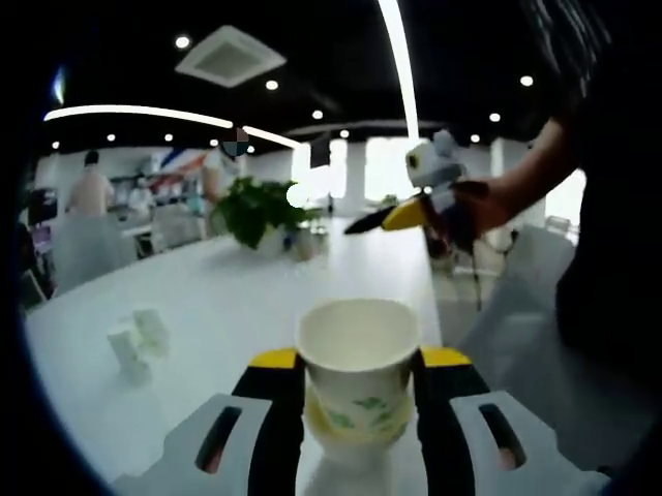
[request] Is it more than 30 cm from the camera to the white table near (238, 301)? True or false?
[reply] True
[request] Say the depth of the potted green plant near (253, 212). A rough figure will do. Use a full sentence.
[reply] The picture puts the potted green plant near (253, 212) at a depth of 64 cm.
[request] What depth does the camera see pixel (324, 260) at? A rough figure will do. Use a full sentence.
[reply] Pixel (324, 260) has a depth from the camera of 76 cm.
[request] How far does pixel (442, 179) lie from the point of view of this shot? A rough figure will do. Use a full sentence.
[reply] Pixel (442, 179) has a depth from the camera of 28 cm.
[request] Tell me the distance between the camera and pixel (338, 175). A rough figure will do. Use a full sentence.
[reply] From the lens, pixel (338, 175) is about 575 cm away.
